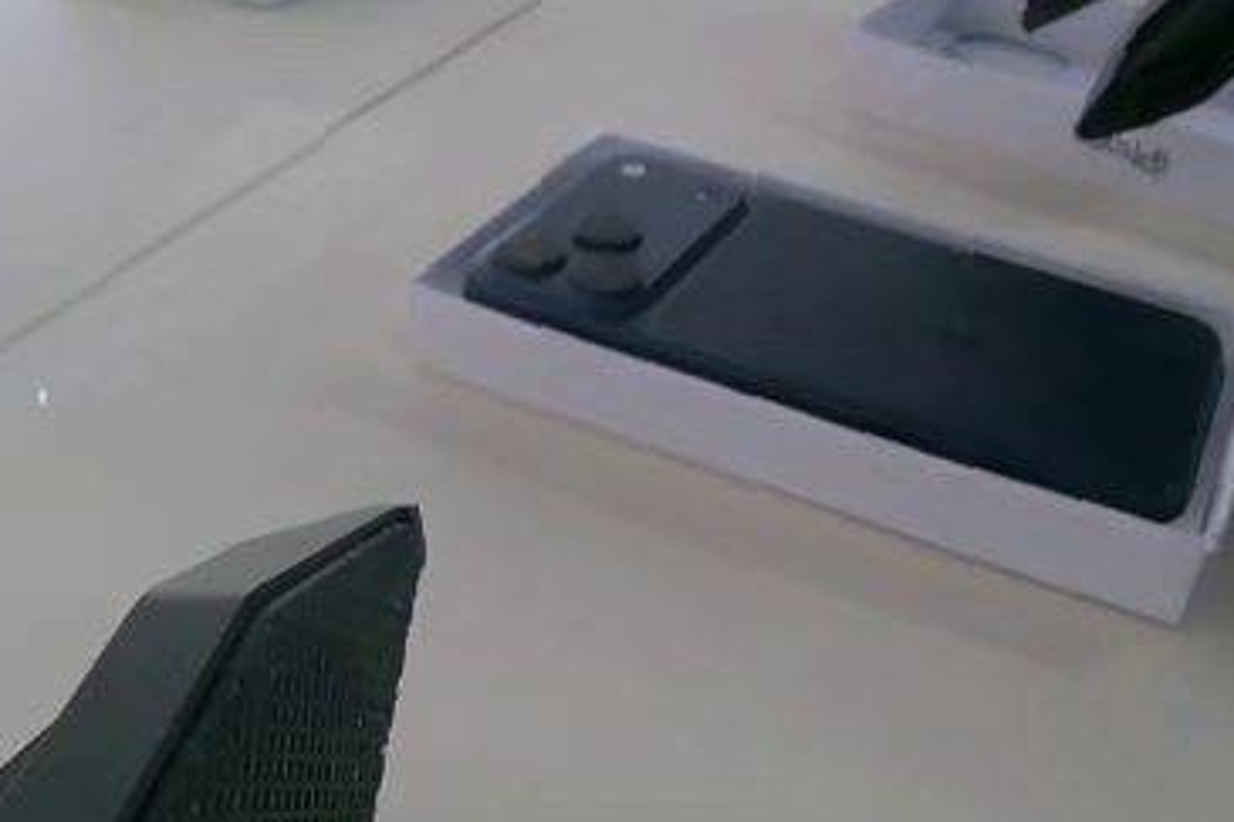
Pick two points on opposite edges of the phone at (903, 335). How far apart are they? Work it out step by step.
Real size ≈ 15.3 cm
Endpoints: (524, 216), (1208, 431)
Size in pixels = √((1208 - 524)² + (431 - 216)²) = 717 px
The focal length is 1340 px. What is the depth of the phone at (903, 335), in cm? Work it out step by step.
Distance = focal length × real size / size in pixels = 1340 × 15.3 / 717 = 28.6 cm
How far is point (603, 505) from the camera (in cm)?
25.9
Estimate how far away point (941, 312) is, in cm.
28.5
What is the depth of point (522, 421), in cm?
27.8
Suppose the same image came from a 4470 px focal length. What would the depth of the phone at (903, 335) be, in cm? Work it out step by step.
Distance = focal length × real size / size in pixels = 4470 × 15.3 / 717 = 95.4 cm
